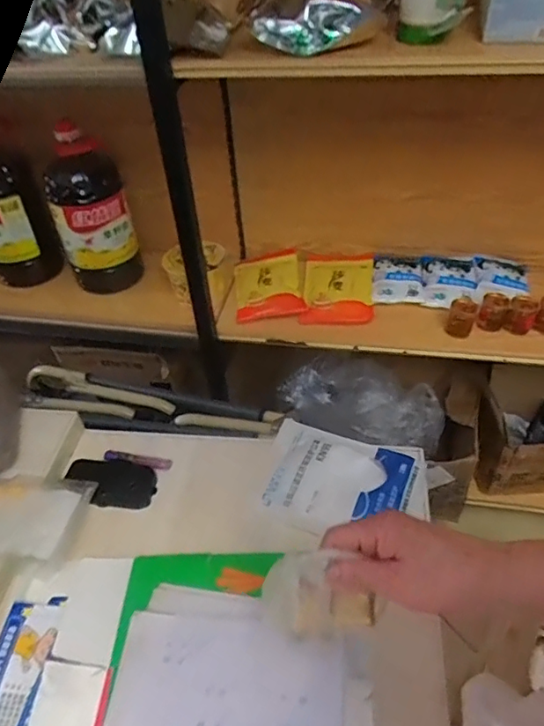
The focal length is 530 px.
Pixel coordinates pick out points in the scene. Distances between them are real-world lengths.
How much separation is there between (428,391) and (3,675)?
1.01 meters

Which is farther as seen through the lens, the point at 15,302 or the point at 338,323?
the point at 15,302

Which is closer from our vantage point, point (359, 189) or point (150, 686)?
point (150, 686)

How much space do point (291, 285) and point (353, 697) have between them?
829 millimetres

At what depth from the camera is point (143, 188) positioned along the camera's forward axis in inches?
45.89

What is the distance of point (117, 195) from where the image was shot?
3.630 ft

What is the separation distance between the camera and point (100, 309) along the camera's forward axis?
1.28 meters

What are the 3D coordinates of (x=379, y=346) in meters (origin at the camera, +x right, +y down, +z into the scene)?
(0.210, -0.032, 1.042)

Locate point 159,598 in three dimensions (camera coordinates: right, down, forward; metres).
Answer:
(-0.106, 0.223, 0.506)

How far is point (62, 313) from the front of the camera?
1.30m

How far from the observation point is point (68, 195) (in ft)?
3.44

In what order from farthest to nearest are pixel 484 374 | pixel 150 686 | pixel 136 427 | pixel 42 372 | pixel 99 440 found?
1. pixel 484 374
2. pixel 42 372
3. pixel 136 427
4. pixel 99 440
5. pixel 150 686

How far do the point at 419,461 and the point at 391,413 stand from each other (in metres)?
0.59

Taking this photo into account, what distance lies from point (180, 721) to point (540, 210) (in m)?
1.13

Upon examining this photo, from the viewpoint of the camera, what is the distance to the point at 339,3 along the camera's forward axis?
0.72m

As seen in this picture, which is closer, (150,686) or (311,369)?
(150,686)

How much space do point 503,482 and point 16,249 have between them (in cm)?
126.4

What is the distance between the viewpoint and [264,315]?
1.11 meters

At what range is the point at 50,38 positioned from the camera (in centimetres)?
78.8

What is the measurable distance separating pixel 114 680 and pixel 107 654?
29 mm

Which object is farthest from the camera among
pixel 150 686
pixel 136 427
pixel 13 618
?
pixel 136 427

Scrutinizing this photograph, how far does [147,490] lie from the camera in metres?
0.62

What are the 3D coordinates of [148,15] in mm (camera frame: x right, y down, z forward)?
(-160, -448, 690)
